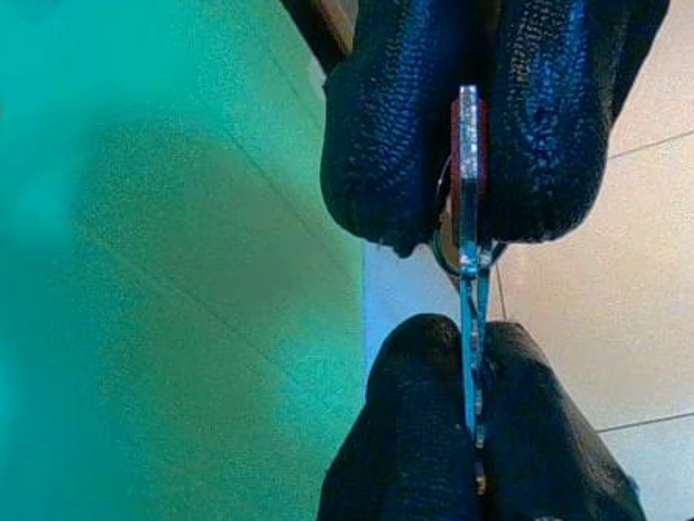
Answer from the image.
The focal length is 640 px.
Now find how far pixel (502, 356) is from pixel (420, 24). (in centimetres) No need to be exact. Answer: 4 centimetres
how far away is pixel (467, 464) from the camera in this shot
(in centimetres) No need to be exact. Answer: 6 centimetres
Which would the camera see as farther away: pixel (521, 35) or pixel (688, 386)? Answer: Pixel (688, 386)
